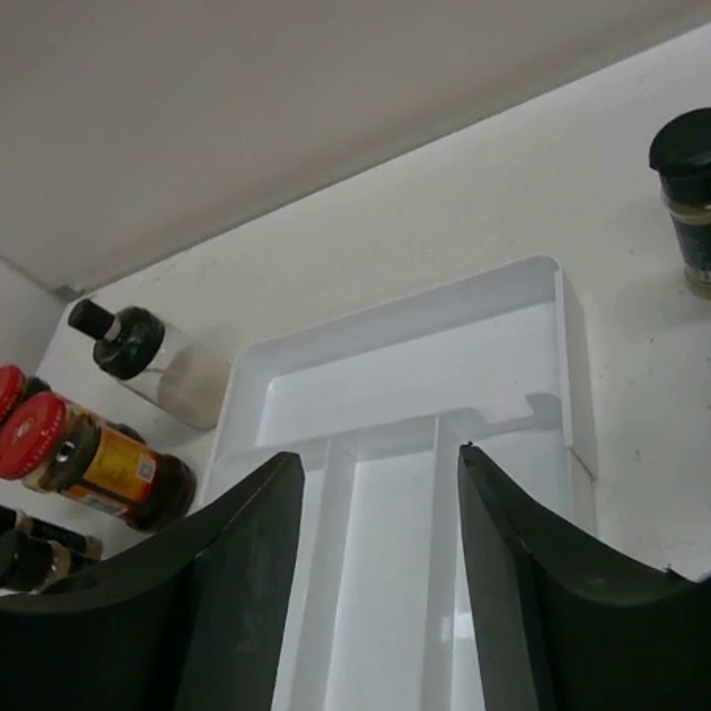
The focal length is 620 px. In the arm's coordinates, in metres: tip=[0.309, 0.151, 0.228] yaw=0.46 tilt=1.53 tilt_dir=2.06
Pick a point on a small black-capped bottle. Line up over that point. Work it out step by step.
Small black-capped bottle: pixel (24, 565)
Spot straight below the gripper: (619, 650)
Error right in the image: about -0.355 m
Error up in the image: about 0.080 m
Image right, in the arm's axes = (cos(yaw), sin(yaw)) = (cos(0.46), sin(0.46)) = (0.896, 0.444)
Image up, in the arm's axes = (-sin(yaw), cos(yaw)) = (-0.444, 0.896)
Move = error right * image right + error up * image up = -0.355 * (0.896, 0.444) + 0.080 * (-0.444, 0.896) = (-0.354, -0.086) m
New position = tip + move = (0.309, 0.151) + (-0.354, -0.086) = (-0.045, 0.065) m
Distance to move = sqrt((-0.354)^2 + (-0.086)^2) = 0.364 m
Lined up to begin with (within 0.02 m)? 0.364 >= 0.02, so no
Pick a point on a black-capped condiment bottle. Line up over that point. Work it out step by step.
Black-capped condiment bottle: pixel (696, 153)
Spot straight below the gripper: (619, 650)
Error right in the image: about 0.105 m
Error up in the image: about 0.177 m
Image right, in the arm's axes = (cos(yaw), sin(yaw)) = (cos(0.46), sin(0.46)) = (0.896, 0.444)
Image up, in the arm's axes = (-sin(yaw), cos(yaw)) = (-0.444, 0.896)
Move = error right * image right + error up * image up = 0.105 * (0.896, 0.444) + 0.177 * (-0.444, 0.896) = (0.015, 0.205) m
New position = tip + move = (0.309, 0.151) + (0.015, 0.205) = (0.324, 0.356) m
Distance to move = sqrt(0.015^2 + 0.205^2) = 0.206 m
Lined up to begin with (within 0.02 m)? 0.206 >= 0.02, so no
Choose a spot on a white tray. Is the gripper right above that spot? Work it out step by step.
White tray: pixel (376, 394)
Spot straight below the gripper: (619, 650)
Error right in the image: about -0.132 m
Error up in the image: about 0.194 m
Image right, in the arm's axes = (cos(yaw), sin(yaw)) = (cos(0.46), sin(0.46)) = (0.896, 0.444)
Image up, in the arm's axes = (-sin(yaw), cos(yaw)) = (-0.444, 0.896)
Move = error right * image right + error up * image up = -0.132 * (0.896, 0.444) + 0.194 * (-0.444, 0.896) = (-0.204, 0.115) m
New position = tip + move = (0.309, 0.151) + (-0.204, 0.115) = (0.105, 0.266) m
Distance to move = sqrt((-0.204)^2 + 0.115^2) = 0.234 m
Lined up (within 0.02 m)? 0.234 >= 0.02, so no
